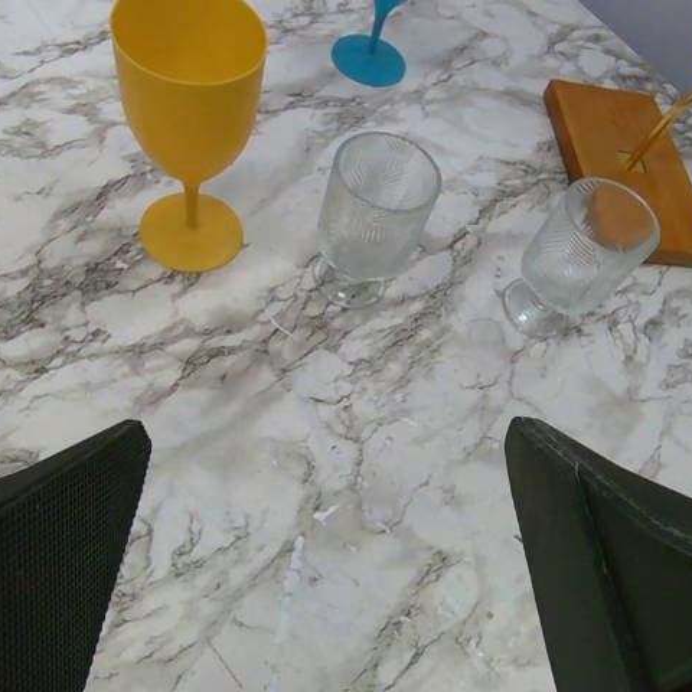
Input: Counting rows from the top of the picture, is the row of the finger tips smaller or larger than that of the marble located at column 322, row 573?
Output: smaller
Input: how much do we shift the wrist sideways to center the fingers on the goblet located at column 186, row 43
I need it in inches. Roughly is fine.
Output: left: 4 in
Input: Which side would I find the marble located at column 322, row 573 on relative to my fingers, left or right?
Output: left
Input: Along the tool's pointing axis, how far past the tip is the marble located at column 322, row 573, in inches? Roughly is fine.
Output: 2 in
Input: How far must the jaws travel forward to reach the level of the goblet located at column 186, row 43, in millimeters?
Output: 289 mm
